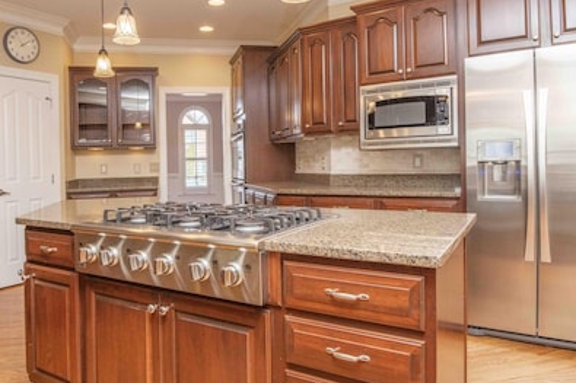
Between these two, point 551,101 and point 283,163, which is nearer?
point 551,101

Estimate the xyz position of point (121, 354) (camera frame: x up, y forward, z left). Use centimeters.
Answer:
(-64, 181, 66)

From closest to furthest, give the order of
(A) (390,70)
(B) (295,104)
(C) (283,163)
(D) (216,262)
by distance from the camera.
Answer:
(D) (216,262)
(A) (390,70)
(B) (295,104)
(C) (283,163)

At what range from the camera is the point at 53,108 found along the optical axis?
188 inches

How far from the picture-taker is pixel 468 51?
328 cm

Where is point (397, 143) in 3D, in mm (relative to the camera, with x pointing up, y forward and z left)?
(370, 3785, -816)

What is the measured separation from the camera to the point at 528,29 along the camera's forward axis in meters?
3.11

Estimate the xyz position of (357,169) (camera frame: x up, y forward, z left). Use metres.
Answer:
(0.20, 4.40, -0.61)

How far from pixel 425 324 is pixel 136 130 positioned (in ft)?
16.1

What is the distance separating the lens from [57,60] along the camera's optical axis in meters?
4.82

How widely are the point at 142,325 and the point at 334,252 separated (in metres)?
0.84

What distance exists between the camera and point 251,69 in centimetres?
535

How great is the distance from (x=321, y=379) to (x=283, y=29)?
4.88 m

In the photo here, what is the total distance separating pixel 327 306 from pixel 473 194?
216 centimetres

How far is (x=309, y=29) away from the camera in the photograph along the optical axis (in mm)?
4277

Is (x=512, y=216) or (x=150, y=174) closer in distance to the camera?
(x=512, y=216)

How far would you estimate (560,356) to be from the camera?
305 centimetres

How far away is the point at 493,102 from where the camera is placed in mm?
3212

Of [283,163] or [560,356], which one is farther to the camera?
[283,163]

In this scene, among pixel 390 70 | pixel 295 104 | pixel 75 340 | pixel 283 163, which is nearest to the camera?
pixel 75 340

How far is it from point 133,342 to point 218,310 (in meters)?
0.44

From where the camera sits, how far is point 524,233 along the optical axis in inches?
125

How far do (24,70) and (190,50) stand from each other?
2.14m
